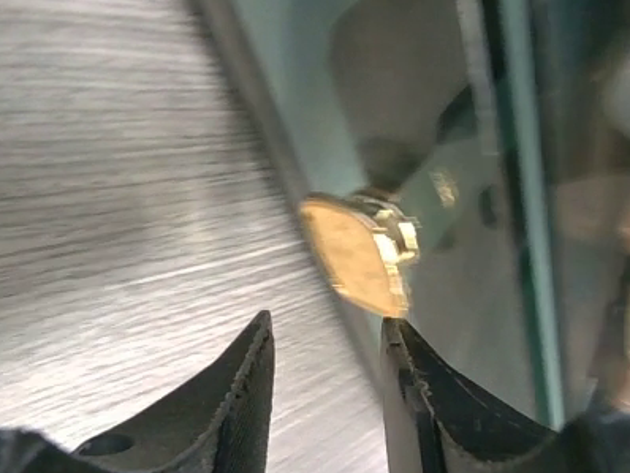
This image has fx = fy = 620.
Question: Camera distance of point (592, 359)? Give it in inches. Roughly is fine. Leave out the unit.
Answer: 7

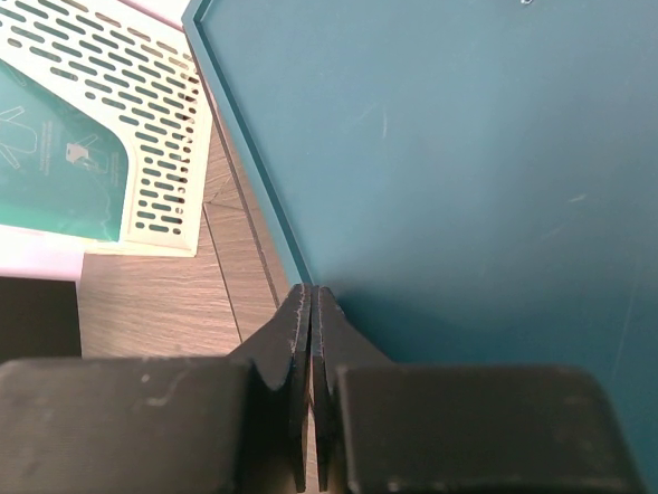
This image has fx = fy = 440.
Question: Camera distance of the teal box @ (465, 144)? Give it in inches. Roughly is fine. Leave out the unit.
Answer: 5

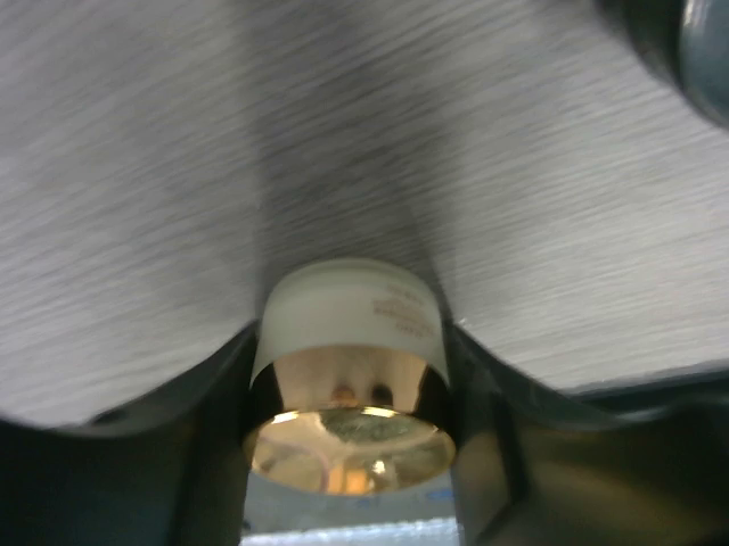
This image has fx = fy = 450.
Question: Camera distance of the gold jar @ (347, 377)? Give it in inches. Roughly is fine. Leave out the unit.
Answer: 4

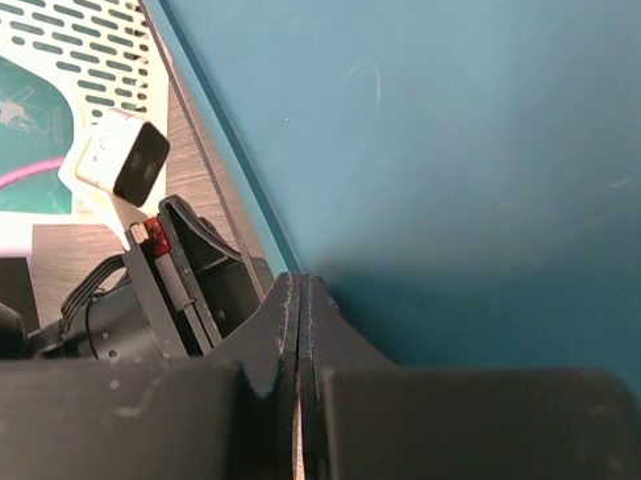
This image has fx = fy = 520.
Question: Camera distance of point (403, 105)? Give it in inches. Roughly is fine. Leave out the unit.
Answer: 5

